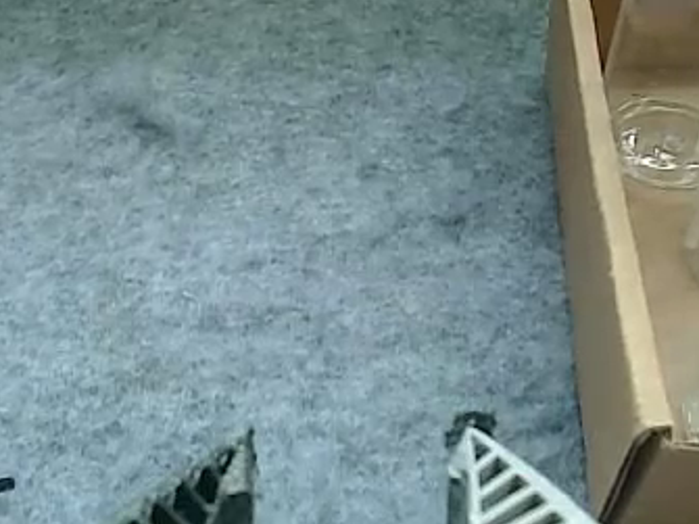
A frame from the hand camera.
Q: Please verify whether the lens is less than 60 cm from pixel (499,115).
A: Yes
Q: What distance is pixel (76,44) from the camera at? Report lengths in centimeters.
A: 29.8 cm
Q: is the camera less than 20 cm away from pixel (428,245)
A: No
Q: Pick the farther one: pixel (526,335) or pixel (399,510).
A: Pixel (526,335)
